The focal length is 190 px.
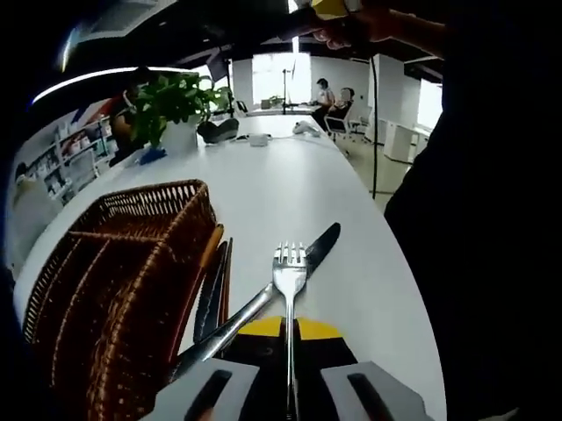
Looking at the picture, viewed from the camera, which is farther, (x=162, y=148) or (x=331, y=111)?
(x=331, y=111)

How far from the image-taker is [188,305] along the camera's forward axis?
12.1 cm

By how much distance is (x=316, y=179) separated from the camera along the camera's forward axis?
1.008ft

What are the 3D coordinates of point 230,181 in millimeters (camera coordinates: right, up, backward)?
(-108, 84, -307)

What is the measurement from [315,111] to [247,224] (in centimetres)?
304.0

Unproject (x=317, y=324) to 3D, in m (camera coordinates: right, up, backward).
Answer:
(0.014, -0.054, -0.094)

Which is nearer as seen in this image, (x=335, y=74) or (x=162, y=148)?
(x=162, y=148)

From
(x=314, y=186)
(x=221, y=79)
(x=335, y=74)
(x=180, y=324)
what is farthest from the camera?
(x=335, y=74)

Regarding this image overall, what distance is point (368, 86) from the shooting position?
3.500m

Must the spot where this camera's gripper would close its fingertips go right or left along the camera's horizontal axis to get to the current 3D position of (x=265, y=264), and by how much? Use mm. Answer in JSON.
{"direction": "left", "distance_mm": 21}

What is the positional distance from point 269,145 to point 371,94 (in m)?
4.685

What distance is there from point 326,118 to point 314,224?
8.808ft

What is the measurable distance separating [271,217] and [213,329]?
141mm

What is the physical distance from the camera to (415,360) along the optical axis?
0.085 metres

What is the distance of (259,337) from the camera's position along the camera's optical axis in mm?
81

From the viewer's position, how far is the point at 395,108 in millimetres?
3121

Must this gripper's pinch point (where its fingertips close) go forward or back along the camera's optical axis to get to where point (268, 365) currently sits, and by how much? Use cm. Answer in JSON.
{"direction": "back", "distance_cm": 6.4}

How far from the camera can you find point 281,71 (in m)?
3.542

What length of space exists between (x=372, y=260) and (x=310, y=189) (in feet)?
0.492

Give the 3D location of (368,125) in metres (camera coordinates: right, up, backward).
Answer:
(1.793, 2.413, -3.606)

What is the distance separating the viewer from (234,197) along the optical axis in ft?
0.845

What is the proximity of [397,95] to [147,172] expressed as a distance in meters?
4.793

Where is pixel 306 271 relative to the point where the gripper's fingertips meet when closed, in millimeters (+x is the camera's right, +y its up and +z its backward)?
(14, 17, -18)

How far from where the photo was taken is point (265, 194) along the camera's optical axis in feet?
0.869

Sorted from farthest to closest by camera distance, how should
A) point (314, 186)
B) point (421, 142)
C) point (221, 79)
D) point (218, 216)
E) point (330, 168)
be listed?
point (421, 142), point (221, 79), point (330, 168), point (314, 186), point (218, 216)

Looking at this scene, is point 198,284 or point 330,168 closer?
point 198,284

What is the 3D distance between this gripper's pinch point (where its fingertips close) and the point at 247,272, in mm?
49
